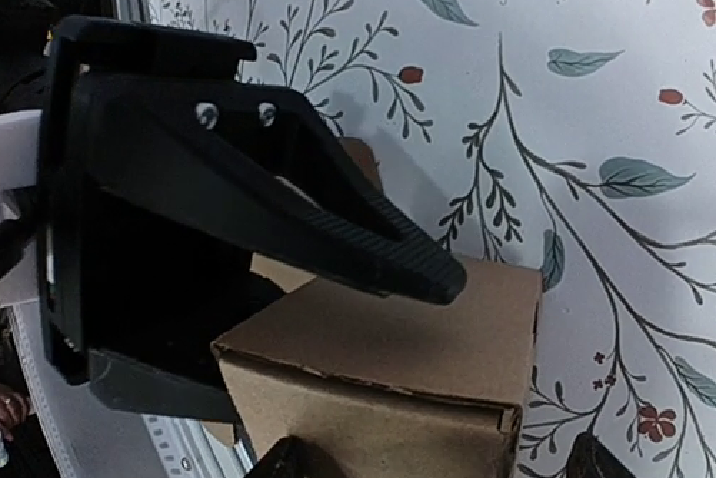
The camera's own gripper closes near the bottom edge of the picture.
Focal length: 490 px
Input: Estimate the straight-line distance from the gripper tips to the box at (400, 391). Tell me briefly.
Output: 1.0 inches, roughly.
